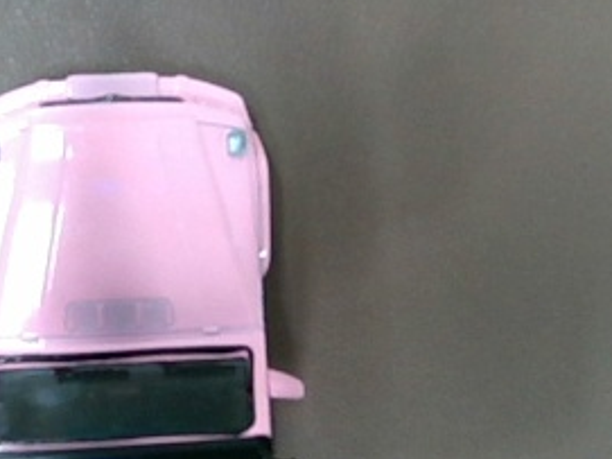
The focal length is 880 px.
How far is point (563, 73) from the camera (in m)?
0.17
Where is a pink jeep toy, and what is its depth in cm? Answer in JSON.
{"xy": [114, 191], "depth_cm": 13.8}
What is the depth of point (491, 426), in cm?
17.5
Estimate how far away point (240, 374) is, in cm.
13.3
